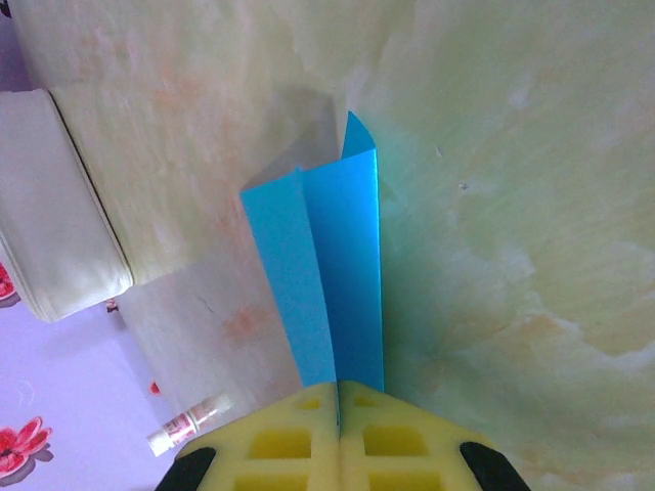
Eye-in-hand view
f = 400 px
For this image, determine the depth of the point at (323, 410). Report lengths in centimeters.
=> 7.6 centimeters.
I want to know how far the point at (600, 283) is from the camera. Report lengths in centimeters.
=> 6.4 centimeters.
Which of these is closer to the viewer: the point at (590, 322) or the point at (128, 144)?
=> The point at (590, 322).
